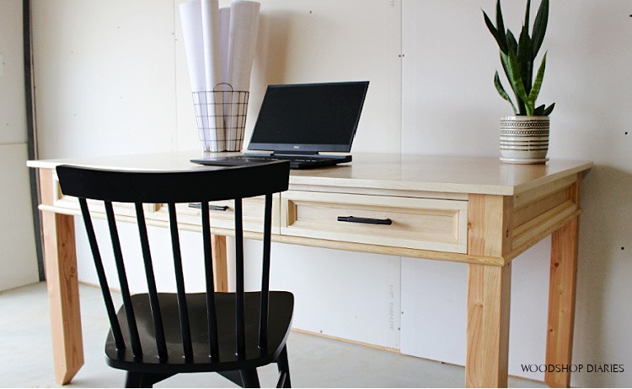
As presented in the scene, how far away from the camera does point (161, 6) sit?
2713mm

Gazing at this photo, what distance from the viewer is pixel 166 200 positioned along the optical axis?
109 centimetres

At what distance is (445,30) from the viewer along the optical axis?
6.77 feet

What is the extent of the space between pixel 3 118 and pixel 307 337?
6.14ft

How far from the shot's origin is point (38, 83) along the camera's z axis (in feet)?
10.5

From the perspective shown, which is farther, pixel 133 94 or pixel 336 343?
pixel 133 94

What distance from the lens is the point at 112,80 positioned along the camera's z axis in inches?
115

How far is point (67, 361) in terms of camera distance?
2.07 m

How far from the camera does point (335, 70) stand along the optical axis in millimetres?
2297

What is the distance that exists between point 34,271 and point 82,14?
1332 mm

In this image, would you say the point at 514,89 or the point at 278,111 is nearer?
the point at 514,89

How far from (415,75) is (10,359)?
5.74 feet

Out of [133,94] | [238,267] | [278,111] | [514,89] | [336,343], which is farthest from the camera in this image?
[133,94]

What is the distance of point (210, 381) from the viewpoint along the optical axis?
207 cm

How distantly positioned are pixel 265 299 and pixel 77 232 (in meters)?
2.33

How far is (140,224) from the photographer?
1.14 meters

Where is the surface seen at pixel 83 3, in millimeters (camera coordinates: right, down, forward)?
(-1101, -900, 2986)

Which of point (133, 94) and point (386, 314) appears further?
point (133, 94)

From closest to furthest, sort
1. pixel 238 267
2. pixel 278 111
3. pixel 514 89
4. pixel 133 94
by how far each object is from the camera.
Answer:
pixel 238 267, pixel 514 89, pixel 278 111, pixel 133 94

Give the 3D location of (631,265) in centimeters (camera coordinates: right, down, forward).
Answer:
(93, 21, 187)

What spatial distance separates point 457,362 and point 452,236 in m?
0.95

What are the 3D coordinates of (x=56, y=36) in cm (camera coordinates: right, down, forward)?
(-128, -77, 310)

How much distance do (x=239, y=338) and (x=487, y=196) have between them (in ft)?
1.89
